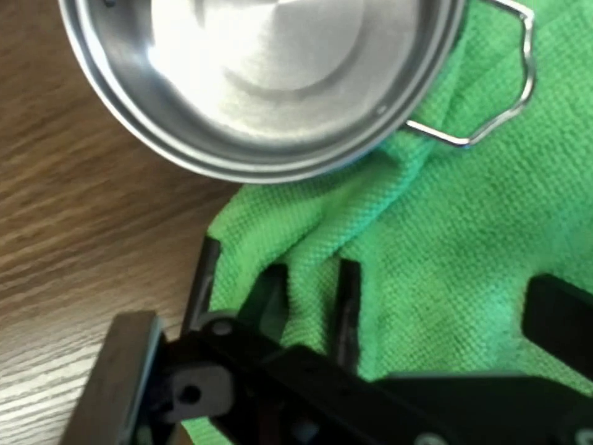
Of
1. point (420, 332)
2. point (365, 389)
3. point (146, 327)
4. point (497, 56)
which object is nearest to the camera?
point (365, 389)

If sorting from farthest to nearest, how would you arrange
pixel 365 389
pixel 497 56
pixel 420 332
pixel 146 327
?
pixel 420 332
pixel 497 56
pixel 146 327
pixel 365 389

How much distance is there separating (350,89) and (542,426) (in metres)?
0.102

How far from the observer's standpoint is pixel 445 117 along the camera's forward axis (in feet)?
0.451

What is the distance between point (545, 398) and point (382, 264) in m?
0.074

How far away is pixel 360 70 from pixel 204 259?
8.2cm

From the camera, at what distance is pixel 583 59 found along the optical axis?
12.8 cm

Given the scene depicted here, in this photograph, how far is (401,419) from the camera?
7.3 centimetres

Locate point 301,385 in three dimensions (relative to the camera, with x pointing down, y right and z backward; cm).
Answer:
(3.1, 0.1, -8.5)

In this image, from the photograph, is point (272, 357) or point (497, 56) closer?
point (272, 357)

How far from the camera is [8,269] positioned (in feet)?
0.619

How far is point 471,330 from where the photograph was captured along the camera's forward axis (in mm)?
149

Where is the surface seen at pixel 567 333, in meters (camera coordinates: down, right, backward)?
(0.033, 0.080, -0.128)

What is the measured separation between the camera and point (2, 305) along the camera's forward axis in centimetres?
19.3

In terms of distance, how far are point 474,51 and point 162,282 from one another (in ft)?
0.445

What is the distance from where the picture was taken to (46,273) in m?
0.186

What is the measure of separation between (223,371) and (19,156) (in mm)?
126

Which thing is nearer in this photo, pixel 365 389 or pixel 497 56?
pixel 365 389

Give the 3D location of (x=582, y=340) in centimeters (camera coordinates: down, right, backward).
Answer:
(3.3, 8.1, -12.2)

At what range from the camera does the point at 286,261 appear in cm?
15.6

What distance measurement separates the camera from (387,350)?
0.520 ft

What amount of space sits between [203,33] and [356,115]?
0.054 metres

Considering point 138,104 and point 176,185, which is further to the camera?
point 176,185
